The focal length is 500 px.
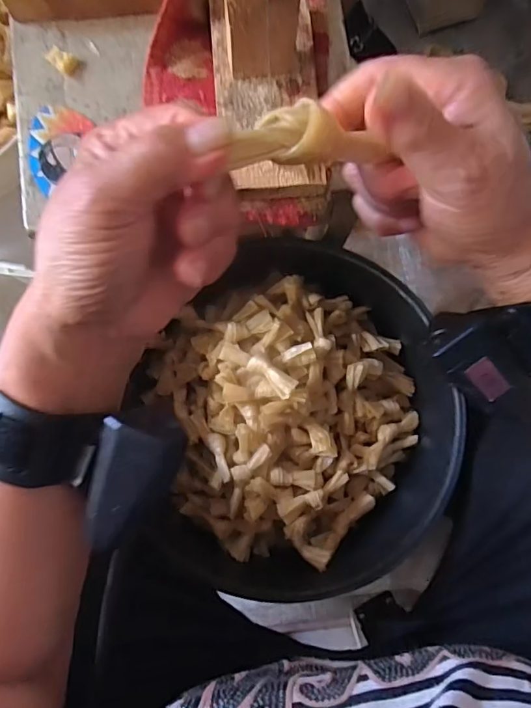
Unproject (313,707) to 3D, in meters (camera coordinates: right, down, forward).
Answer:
(0.022, 0.164, 0.230)

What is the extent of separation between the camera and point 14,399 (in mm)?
210

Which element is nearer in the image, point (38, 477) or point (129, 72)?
point (38, 477)

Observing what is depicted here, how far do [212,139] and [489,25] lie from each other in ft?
3.23

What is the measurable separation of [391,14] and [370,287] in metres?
0.67

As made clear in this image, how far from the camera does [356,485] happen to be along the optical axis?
50.7 centimetres

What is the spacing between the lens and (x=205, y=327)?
488 millimetres

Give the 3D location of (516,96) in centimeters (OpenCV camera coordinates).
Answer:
(43.2, -44.3, 85.4)

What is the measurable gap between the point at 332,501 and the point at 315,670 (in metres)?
0.23

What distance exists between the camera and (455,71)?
19.5 cm

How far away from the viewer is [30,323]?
20.2 centimetres

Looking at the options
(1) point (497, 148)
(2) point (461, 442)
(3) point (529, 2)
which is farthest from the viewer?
(3) point (529, 2)

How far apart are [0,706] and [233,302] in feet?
1.17

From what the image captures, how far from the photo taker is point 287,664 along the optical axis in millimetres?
271

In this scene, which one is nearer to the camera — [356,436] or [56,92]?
[56,92]

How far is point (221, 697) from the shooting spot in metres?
0.24

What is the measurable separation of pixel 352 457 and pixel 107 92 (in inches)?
14.95

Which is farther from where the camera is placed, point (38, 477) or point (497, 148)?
point (38, 477)

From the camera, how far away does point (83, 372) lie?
217mm

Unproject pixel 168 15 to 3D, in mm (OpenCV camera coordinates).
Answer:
(-68, -237, 347)

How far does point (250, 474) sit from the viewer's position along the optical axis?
1.472ft

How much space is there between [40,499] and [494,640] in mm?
317

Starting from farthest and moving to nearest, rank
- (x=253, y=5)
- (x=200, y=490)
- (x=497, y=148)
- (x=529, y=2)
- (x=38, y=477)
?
(x=529, y=2), (x=200, y=490), (x=253, y=5), (x=38, y=477), (x=497, y=148)
